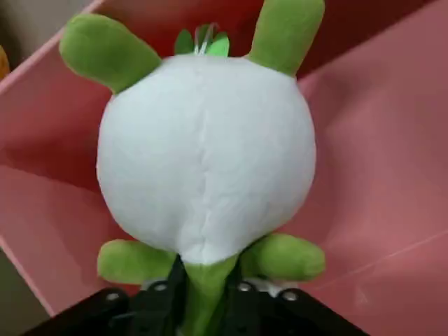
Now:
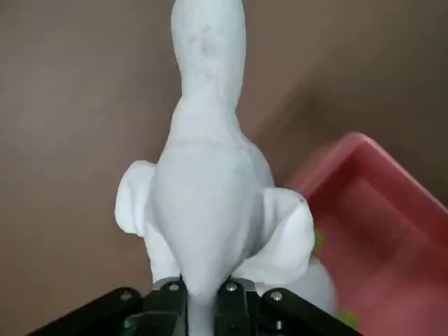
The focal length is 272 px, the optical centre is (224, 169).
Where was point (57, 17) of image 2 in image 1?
out of view
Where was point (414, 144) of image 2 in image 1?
out of view
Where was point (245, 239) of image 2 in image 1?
moved
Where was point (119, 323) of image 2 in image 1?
on the gripper
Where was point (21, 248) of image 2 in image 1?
out of view
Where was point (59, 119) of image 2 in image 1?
out of view
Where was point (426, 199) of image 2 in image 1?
out of view
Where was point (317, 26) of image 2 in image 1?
out of view
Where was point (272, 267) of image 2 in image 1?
moved
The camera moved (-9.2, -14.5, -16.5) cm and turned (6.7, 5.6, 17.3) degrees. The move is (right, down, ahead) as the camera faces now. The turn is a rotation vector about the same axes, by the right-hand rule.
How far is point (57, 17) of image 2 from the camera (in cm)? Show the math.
In image 1: out of view, so can't triangulate
Estimated depth ≈ 36.3 cm
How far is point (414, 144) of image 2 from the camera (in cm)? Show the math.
In image 1: out of view, so can't triangulate
Estimated depth ≈ 36.9 cm
